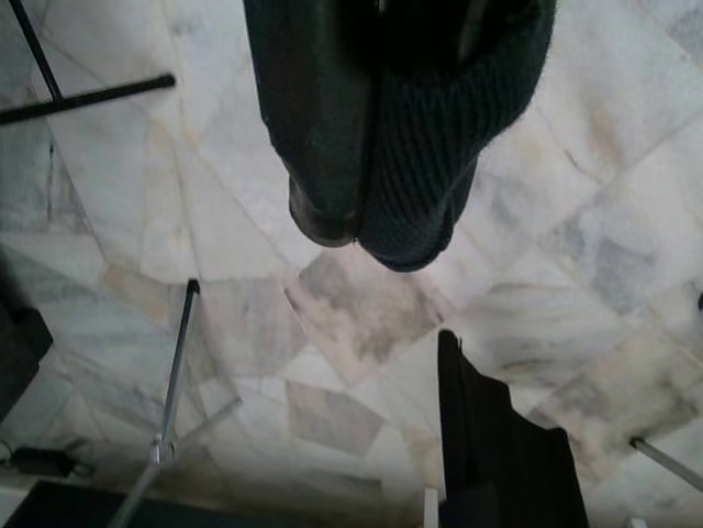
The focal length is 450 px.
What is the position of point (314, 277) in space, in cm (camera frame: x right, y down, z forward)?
(-7.6, 4.3, 89.6)

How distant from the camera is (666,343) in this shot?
86.1 cm

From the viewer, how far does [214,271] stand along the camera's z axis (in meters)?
0.92

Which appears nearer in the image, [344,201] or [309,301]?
[344,201]

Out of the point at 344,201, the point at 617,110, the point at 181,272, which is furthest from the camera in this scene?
the point at 181,272

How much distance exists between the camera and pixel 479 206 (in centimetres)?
78.2

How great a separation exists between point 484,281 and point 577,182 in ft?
0.77

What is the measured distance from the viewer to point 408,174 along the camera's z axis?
2.24 inches

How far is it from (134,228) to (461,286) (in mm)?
663

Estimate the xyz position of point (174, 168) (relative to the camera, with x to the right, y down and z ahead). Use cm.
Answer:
(-33.2, -16.2, 82.5)

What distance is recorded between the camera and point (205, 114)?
0.76 meters

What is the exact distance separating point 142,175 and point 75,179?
5.73 inches

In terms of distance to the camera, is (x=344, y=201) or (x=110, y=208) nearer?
(x=344, y=201)

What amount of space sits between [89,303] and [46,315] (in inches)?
4.33

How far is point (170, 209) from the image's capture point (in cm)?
86.8

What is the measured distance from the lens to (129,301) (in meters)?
1.01

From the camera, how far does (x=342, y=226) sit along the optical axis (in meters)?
0.07

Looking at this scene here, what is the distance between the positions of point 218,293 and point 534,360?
0.68 meters

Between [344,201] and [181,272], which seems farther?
[181,272]

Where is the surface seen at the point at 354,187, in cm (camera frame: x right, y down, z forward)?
(0.0, -0.9, 6.2)

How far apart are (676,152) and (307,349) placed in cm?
77.2

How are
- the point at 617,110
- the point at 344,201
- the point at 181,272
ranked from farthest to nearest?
the point at 181,272, the point at 617,110, the point at 344,201

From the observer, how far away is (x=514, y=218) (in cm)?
78.5
